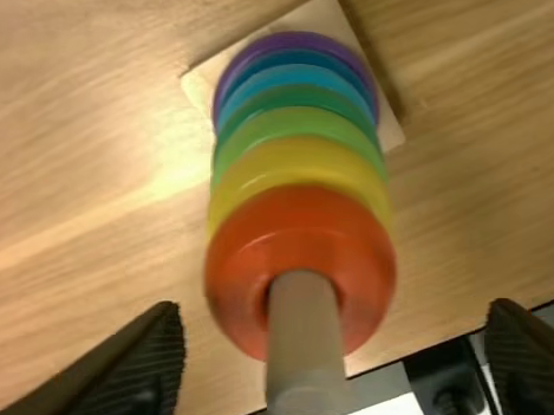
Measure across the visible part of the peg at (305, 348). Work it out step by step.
True span ≈ 1.3 cm
Endpoints: (268, 351), (343, 346)
Span in the image = sqrt((343 - 268)^2 + (351 - 346)^2) = 75 px
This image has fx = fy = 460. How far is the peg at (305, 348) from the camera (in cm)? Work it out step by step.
Depth = focal length * true span / span in the image = 460 * 1.3 / 75 = 8.0 cm
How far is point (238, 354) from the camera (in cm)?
30.7
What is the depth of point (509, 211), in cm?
28.1
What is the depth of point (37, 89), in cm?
23.5
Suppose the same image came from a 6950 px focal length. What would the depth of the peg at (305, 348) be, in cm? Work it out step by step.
Depth = focal length * true span / span in the image = 6950 * 1.3 / 75 = 120.5 cm
